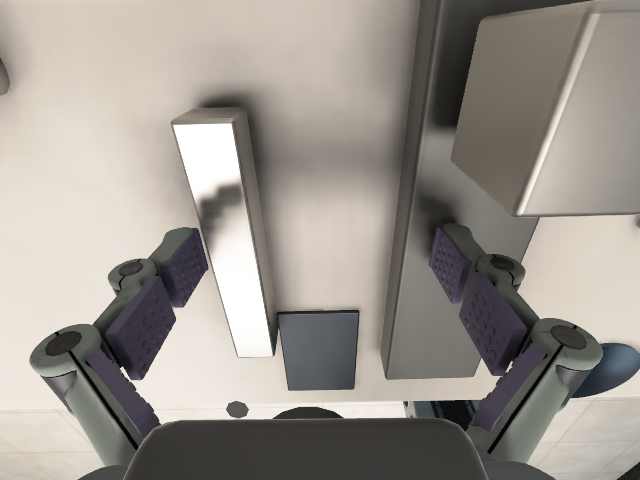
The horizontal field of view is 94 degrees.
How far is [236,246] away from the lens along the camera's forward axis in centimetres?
13.9

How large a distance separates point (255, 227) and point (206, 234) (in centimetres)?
2.2

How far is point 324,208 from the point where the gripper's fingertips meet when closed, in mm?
25

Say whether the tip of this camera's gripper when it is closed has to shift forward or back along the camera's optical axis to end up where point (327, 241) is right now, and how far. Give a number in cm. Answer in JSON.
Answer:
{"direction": "forward", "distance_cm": 2.7}

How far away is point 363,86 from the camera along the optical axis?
4.90 inches

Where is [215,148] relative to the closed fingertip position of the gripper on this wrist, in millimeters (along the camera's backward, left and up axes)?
(26, 38, 37)

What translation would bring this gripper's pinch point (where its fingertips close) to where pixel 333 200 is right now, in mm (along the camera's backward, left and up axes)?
(-13, -8, 23)

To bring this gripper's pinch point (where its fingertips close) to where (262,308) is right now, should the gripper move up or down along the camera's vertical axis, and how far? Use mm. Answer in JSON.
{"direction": "down", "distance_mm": 34}

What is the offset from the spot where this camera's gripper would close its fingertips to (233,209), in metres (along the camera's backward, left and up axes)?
(0.011, 0.036, 0.016)

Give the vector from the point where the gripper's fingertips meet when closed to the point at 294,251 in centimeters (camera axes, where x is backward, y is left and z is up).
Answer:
(-3.0, 1.3, -0.4)

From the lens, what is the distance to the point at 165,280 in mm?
114

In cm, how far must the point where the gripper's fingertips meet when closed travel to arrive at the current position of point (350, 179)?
3.6

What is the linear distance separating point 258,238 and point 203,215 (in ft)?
0.090

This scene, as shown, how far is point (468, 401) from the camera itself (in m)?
0.784

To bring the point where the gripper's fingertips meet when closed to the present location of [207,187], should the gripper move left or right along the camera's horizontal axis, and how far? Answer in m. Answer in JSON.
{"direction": "left", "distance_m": 0.045}

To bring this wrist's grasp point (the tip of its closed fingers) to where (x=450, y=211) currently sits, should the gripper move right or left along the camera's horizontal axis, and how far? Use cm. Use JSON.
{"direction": "right", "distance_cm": 5.8}

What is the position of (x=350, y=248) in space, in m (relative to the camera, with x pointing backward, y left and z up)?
(-0.170, -0.017, -0.005)

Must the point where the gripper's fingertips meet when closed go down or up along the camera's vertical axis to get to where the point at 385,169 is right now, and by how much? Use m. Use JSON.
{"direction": "up", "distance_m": 0.036}

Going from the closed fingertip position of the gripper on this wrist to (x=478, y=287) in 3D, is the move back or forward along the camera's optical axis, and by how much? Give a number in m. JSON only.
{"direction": "back", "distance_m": 0.040}

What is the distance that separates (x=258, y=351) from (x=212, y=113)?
133 millimetres
